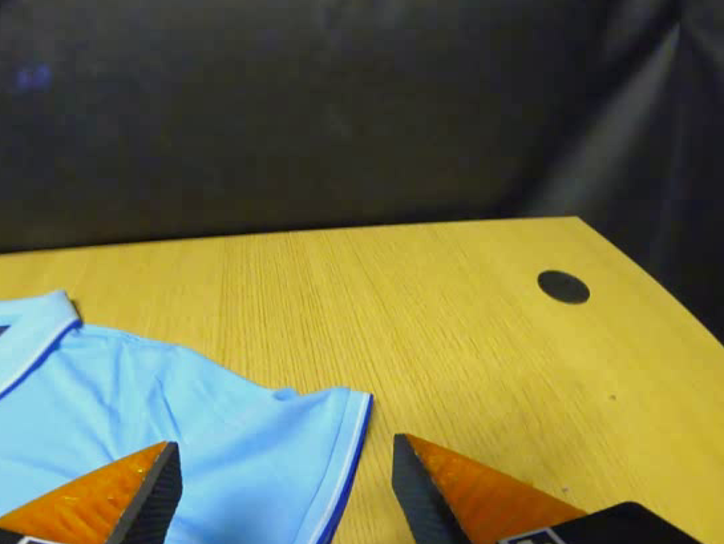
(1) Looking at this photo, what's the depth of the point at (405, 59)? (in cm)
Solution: about 34.1 centimetres
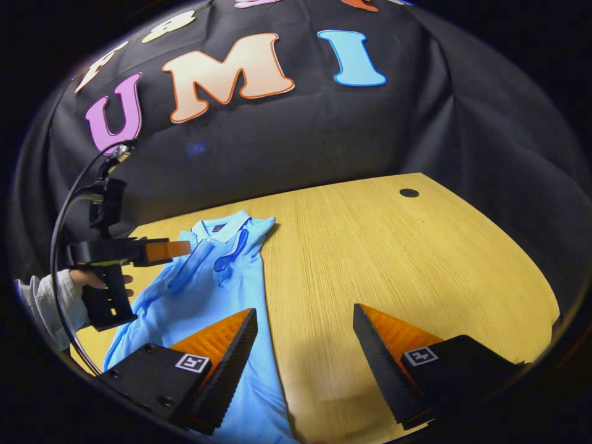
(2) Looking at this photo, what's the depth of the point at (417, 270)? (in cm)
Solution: about 24.5 centimetres
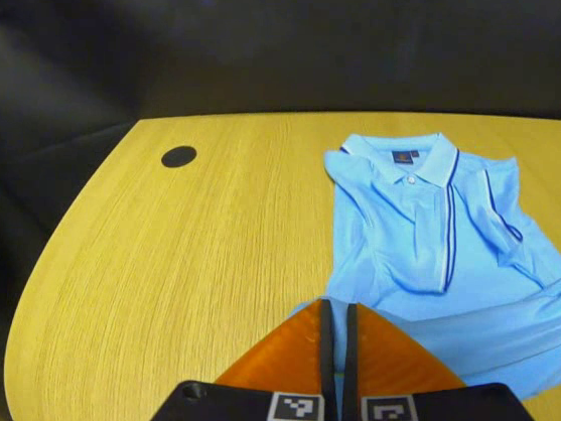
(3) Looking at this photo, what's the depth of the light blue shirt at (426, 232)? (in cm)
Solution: about 28.5 centimetres
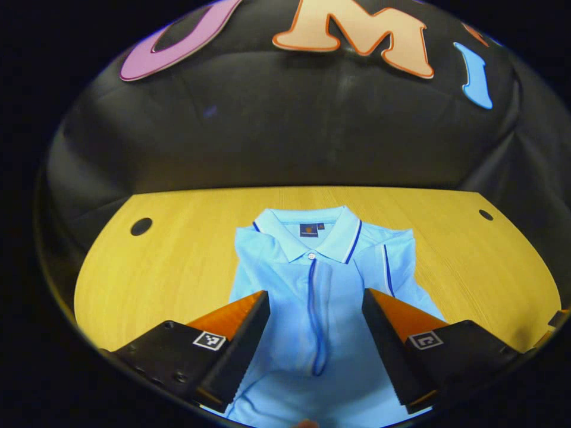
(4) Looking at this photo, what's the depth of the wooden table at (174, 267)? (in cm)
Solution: about 22.6 centimetres
